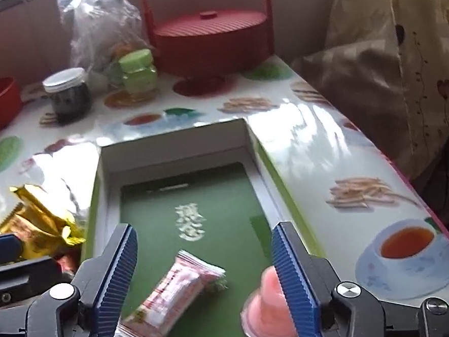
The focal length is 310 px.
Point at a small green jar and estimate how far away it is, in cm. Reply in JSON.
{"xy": [136, 65], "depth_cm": 45.1}
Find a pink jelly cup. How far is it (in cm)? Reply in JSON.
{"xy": [266, 317], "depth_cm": 15.5}
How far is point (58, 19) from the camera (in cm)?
61.7
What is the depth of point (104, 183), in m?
0.280
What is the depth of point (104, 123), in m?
0.419
